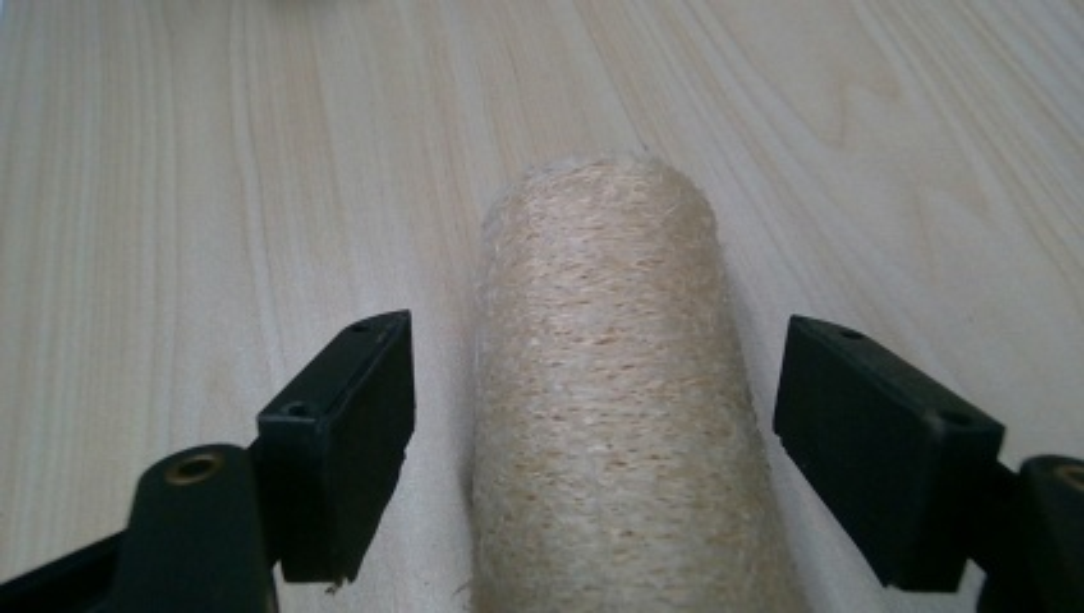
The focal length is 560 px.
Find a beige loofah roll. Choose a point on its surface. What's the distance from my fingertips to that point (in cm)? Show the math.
Where the fingertips would meet: at (585, 338), depth ≈ 11.2 cm
Beige loofah roll: at (627, 517), depth ≈ 6.8 cm
Ahead = object depth - fingertip depth = 6.8 - 11.2 = -4.4 cm
Right of the fingertips ≈ 0.2 cm
Down from the fingertips ≈ 1.9 cm
Straight-line distance = sqrt(ahead^2 + right^2 + down^2) = sqrt((-4.4)^2 + 0.2^2 + 1.9^2) = 4.8 cm
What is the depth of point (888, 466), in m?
0.067
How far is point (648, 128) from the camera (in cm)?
15.2
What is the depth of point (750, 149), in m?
0.146
